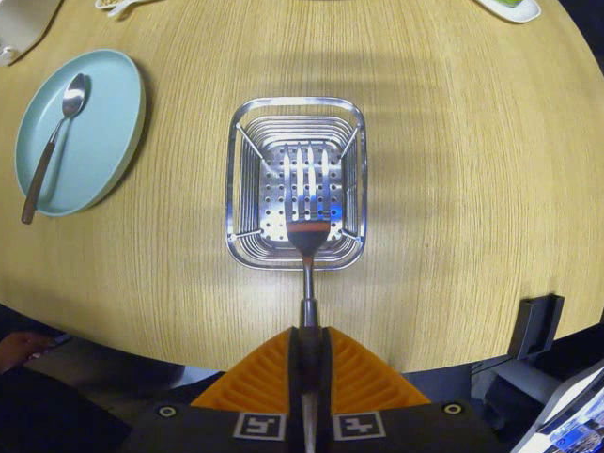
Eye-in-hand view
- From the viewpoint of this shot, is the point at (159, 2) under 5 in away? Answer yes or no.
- no
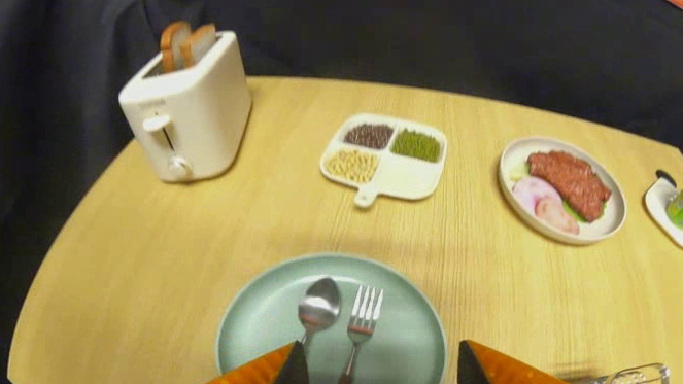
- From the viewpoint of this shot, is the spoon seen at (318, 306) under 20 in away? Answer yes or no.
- yes
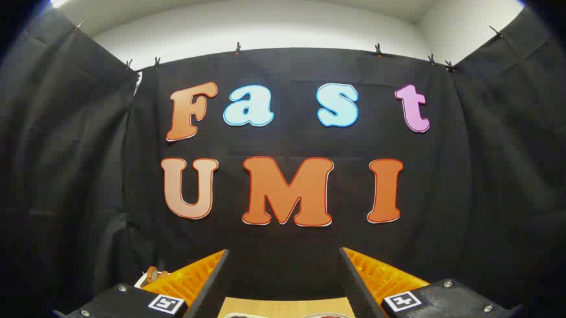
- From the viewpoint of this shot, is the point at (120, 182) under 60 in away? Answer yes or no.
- yes
